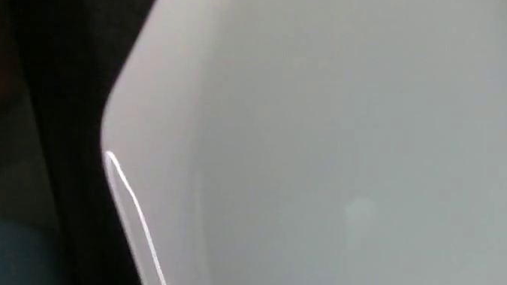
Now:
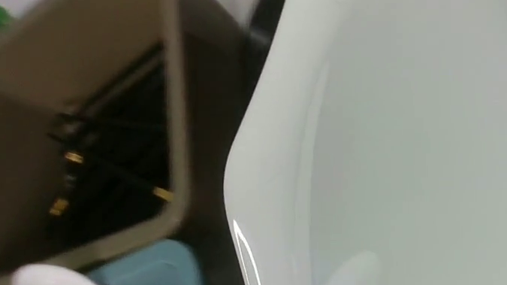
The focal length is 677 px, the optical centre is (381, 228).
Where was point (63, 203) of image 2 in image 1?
out of view
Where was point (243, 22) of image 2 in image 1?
out of view
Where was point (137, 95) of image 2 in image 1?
out of view
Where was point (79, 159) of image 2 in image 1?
out of view
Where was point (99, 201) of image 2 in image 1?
out of view
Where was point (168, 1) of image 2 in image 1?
out of view
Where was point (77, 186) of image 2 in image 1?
out of view
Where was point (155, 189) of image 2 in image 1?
out of view
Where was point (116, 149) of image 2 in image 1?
out of view
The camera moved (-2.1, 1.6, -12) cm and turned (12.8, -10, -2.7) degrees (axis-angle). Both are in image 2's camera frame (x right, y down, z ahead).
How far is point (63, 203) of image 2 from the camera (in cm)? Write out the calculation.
Match in image 1: out of view, so can't triangulate
Depth ≈ 63.7 cm
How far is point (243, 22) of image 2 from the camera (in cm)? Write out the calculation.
Match in image 1: out of view, so can't triangulate
Depth ≈ 56.2 cm
